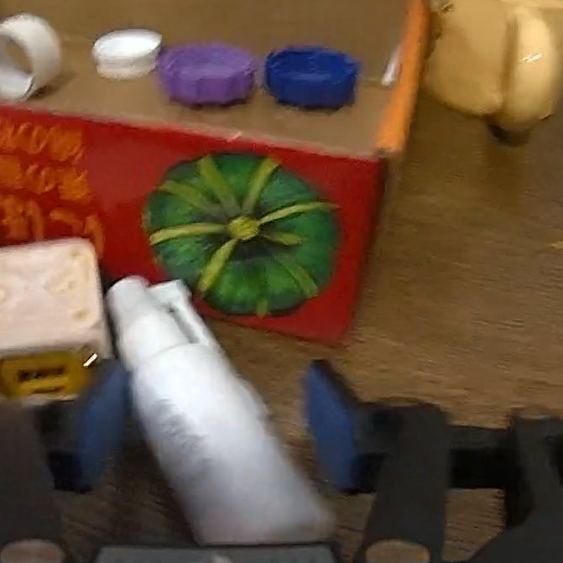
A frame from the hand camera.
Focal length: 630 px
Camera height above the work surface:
15 cm
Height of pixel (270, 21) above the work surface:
3 cm
